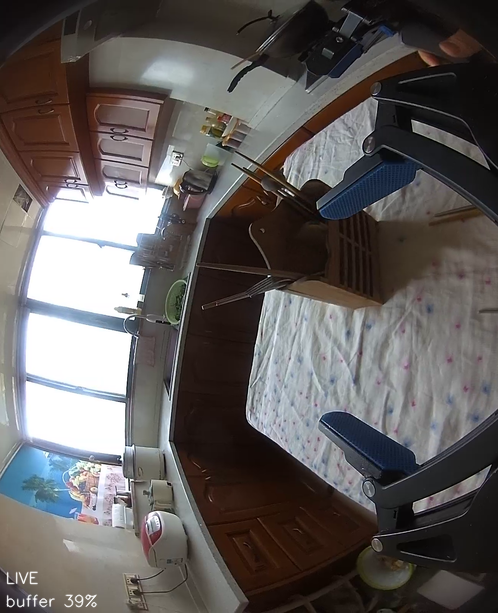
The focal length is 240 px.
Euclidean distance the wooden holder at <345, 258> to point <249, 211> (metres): 1.1
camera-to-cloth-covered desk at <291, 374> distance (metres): 0.5
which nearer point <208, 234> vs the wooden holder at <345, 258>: wooden holder at <345, 258>
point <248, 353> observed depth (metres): 1.5
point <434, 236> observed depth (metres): 0.2
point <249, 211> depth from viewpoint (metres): 1.2
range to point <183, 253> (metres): 1.7
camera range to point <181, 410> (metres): 1.3
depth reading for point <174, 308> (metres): 1.7
